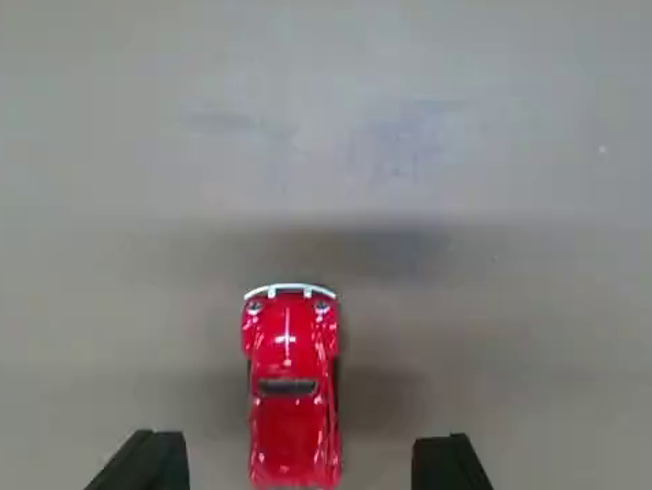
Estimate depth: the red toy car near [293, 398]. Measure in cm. 23.4
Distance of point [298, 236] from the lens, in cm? 25.6
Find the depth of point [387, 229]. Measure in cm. 25.3
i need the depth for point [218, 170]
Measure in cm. 25.4
